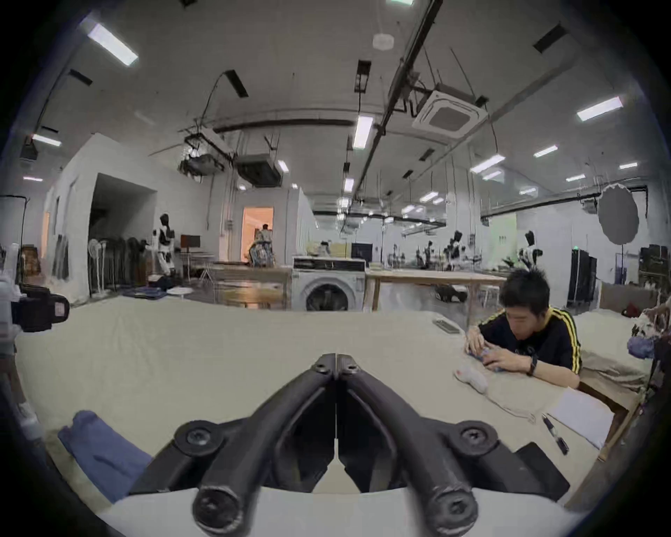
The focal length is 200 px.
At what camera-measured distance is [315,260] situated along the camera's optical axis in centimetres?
157.0

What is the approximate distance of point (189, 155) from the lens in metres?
4.232

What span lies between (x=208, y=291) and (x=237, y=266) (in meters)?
2.874

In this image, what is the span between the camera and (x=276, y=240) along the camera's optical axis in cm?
645.0

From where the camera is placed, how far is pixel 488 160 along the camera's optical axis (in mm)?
3483

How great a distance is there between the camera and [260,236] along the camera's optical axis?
183.0cm

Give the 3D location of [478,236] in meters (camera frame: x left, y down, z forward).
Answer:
(-4.887, -1.087, 5.613)

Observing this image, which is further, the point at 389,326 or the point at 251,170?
the point at 251,170

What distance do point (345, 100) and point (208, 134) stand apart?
314.9 centimetres

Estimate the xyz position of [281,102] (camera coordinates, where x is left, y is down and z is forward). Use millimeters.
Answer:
(1305, -4013, 3601)

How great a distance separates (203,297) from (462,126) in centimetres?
573.8

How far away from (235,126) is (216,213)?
3015 mm

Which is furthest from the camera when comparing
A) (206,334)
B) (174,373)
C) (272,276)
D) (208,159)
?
(208,159)

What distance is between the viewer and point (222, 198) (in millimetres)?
5509

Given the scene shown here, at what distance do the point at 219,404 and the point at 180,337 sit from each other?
0.405 meters

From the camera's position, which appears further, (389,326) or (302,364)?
(389,326)

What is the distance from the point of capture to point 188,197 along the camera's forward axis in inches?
187.09

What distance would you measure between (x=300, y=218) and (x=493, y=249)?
6.204 m

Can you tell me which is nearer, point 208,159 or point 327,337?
point 327,337

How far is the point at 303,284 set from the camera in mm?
1578

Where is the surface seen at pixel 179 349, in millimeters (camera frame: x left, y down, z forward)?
(505, 263, 478)

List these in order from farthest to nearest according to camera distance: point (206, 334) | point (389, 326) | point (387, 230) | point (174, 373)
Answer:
point (387, 230), point (389, 326), point (206, 334), point (174, 373)

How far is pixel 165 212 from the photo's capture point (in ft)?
12.725
